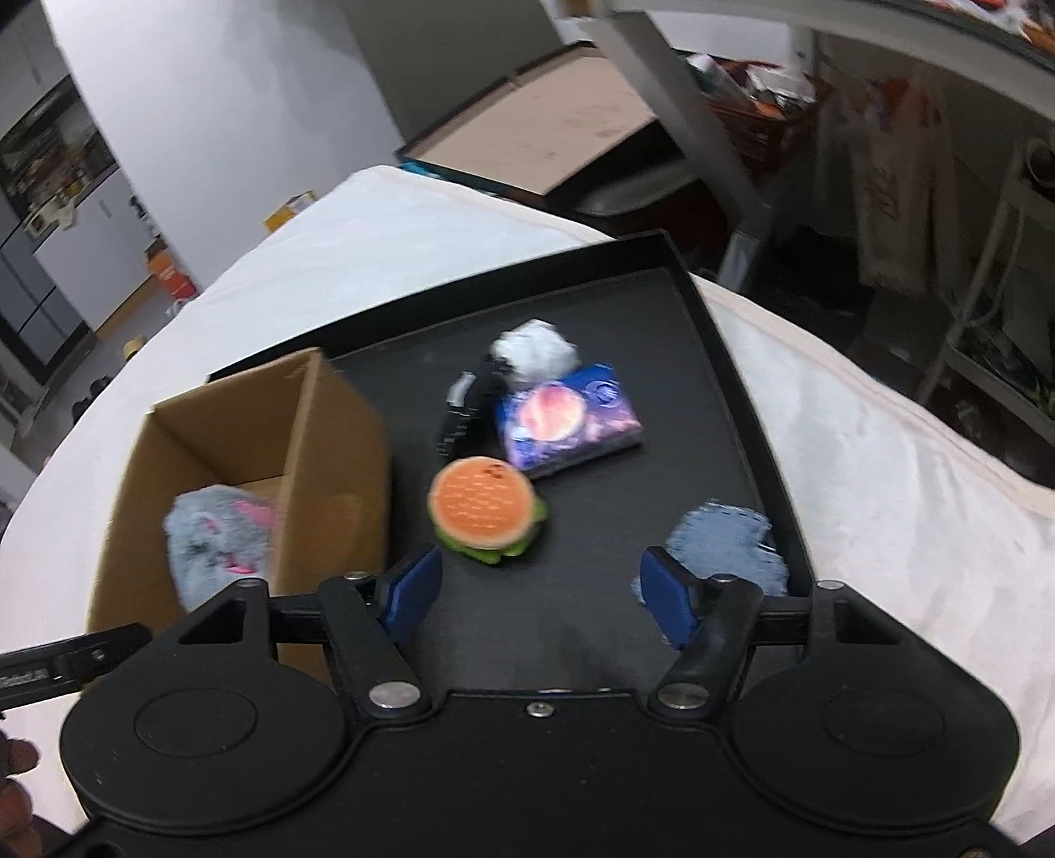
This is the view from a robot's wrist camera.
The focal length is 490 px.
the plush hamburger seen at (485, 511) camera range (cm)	23
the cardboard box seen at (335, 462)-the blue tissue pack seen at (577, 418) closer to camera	cardboard box
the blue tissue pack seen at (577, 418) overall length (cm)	7
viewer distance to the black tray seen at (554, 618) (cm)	22
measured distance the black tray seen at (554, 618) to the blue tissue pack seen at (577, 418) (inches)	4
